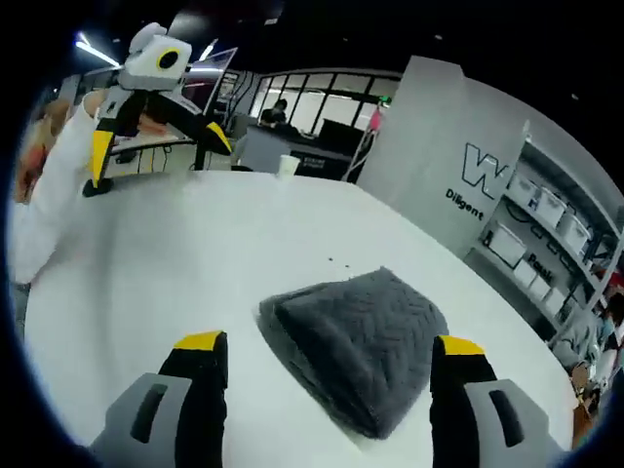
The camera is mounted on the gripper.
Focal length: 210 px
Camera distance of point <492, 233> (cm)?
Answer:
approximately 152.5 cm
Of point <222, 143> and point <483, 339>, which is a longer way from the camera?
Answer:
point <483, 339>
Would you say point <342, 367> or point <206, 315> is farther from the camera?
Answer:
point <206, 315>
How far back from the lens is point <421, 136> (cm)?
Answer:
approximately 208.2 cm
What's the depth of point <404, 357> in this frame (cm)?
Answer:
approximately 16.5 cm
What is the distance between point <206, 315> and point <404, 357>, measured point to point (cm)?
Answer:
approximately 21.8 cm
